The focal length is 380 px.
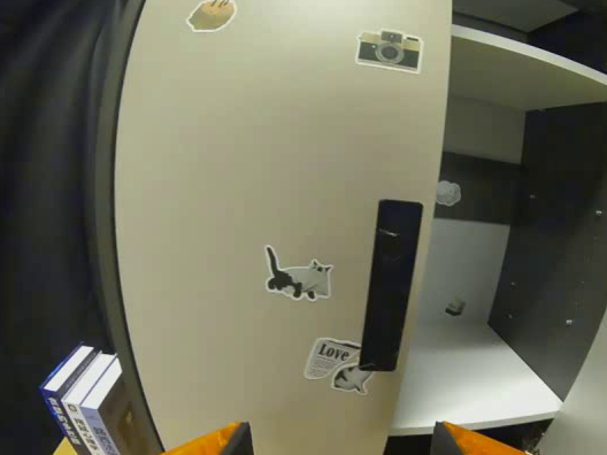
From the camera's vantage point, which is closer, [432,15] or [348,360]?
[432,15]

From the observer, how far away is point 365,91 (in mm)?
247

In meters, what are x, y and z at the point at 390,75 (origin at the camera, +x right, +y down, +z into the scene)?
(0.060, -0.129, 0.244)

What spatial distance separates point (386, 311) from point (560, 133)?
42.5cm

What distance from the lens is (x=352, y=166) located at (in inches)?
10.10

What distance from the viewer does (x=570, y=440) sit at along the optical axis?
0.296 meters

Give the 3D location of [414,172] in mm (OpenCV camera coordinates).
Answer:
(79, -46, 256)

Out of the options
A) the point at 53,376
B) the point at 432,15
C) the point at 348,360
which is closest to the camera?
the point at 432,15

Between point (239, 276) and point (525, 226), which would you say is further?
point (525, 226)

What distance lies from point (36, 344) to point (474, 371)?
0.920 metres

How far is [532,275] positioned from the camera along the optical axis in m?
0.476

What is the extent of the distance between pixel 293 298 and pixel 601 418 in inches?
15.24

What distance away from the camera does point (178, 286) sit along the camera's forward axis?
278 mm

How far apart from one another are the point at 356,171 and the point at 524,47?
0.234m

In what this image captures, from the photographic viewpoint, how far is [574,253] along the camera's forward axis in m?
0.381

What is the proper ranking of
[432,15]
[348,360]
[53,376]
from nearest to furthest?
[432,15]
[348,360]
[53,376]

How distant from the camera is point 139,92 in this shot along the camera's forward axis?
25.1cm

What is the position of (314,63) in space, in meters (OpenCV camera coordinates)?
(0.005, -0.136, 0.245)

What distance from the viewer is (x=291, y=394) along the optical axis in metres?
0.304

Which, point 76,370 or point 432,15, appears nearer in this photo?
point 432,15

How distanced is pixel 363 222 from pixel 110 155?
20.5 centimetres

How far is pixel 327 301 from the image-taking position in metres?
0.277

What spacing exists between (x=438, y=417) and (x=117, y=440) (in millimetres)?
498
